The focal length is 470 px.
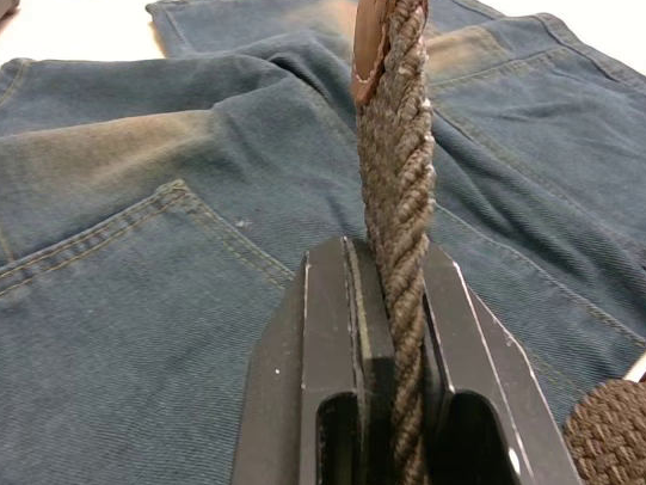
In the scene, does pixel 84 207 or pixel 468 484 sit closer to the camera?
pixel 468 484

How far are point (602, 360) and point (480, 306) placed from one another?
153 millimetres

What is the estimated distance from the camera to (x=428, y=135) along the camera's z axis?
65 mm

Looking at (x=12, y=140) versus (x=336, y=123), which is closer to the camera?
(x=12, y=140)

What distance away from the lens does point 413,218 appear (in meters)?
0.063

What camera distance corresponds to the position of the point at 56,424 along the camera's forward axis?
16.2 centimetres

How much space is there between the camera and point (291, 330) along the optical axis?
0.064 m

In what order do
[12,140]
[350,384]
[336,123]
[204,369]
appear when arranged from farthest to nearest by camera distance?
[336,123] → [12,140] → [204,369] → [350,384]

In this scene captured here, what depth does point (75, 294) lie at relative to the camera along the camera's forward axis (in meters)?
0.188

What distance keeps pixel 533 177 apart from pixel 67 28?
38.8cm

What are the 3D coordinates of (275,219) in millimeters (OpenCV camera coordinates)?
(-24, -11, 231)

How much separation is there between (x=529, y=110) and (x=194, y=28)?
0.271m

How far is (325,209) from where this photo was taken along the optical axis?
0.785 feet

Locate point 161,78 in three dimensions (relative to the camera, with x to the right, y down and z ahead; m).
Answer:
(-0.099, -0.101, 0.291)

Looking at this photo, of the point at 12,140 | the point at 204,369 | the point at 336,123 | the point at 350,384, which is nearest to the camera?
the point at 350,384

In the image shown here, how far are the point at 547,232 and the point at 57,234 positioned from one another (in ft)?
0.736

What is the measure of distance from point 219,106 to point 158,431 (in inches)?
6.73

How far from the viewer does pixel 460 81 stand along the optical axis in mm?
342

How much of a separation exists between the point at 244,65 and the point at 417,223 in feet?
0.843

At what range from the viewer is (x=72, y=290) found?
18.8cm

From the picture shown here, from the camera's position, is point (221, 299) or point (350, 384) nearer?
point (350, 384)

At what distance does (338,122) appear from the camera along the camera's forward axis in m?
0.282

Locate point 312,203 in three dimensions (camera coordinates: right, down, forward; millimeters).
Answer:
(-6, -20, 241)
